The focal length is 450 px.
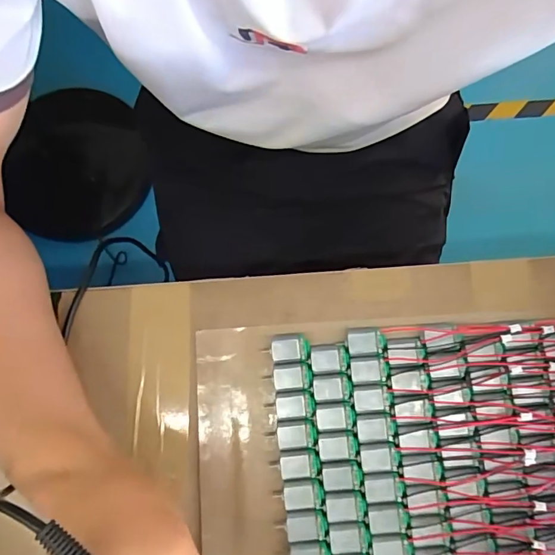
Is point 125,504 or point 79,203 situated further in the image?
point 79,203

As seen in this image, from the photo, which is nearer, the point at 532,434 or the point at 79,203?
the point at 532,434

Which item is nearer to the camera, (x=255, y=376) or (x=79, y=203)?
(x=255, y=376)

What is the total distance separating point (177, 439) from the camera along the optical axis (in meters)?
0.323

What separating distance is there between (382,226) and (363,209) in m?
0.031

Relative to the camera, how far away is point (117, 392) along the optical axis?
328mm

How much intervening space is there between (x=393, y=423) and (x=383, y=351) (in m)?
0.050

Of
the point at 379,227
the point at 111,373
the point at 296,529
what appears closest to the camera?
the point at 296,529

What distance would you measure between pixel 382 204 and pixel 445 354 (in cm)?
27.0

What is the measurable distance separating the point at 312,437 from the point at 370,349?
0.073 metres

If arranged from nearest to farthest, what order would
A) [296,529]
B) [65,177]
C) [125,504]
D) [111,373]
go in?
[125,504], [296,529], [111,373], [65,177]

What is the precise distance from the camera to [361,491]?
30.3 cm

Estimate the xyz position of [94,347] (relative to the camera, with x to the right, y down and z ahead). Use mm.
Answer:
(-136, 52, 336)

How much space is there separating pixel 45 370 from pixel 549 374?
34.0 cm

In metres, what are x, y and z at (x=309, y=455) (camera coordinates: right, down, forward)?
(0.022, 0.121, 0.307)

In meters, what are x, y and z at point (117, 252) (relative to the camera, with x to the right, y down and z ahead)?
(-0.390, -0.062, 1.096)

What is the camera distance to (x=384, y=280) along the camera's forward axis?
0.341 m

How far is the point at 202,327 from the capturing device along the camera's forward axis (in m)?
0.336

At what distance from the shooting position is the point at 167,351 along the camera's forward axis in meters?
0.335

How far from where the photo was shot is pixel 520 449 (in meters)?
0.303

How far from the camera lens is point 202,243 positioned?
605 mm

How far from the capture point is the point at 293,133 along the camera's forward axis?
0.395 m

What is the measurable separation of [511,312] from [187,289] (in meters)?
0.241
